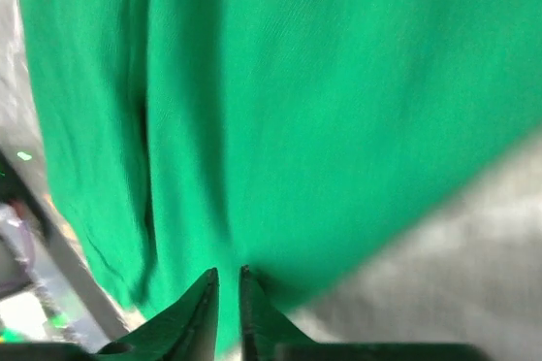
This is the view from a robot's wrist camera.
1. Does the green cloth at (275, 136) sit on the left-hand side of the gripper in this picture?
no
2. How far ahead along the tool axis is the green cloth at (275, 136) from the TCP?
Estimated 0.5 in.
